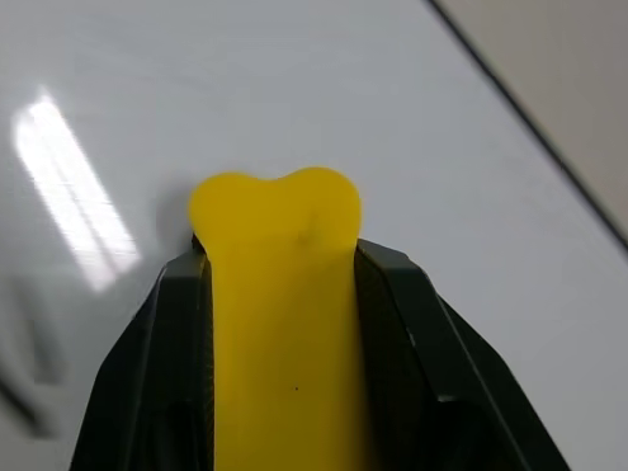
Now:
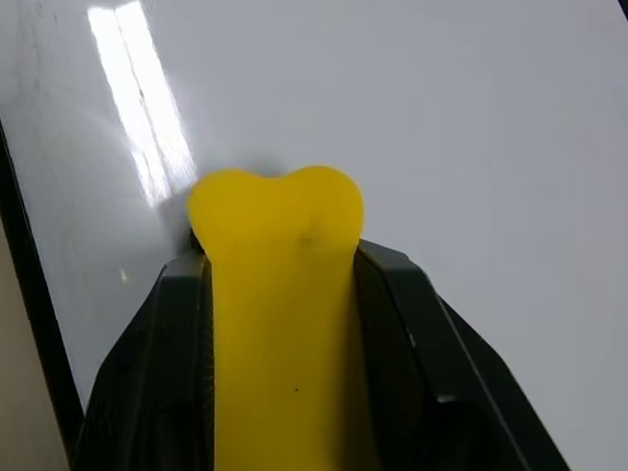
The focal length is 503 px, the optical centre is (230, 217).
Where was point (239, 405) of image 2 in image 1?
moved
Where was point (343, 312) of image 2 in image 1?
moved
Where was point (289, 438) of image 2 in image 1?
moved
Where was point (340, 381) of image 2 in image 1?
moved
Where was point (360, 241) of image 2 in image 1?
on the gripper
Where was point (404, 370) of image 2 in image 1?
on the gripper
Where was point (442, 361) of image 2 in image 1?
on the gripper
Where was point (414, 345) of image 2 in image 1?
on the gripper
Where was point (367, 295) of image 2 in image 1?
on the gripper
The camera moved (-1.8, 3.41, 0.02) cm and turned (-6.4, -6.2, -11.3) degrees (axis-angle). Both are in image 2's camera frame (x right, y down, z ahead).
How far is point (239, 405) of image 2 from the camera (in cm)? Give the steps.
In image 1: it moved, so can't triangulate
Depth by eye ≈ 8.4 cm
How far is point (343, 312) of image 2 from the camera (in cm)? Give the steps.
In image 1: it moved, so can't triangulate
Depth by eye ≈ 8.9 cm
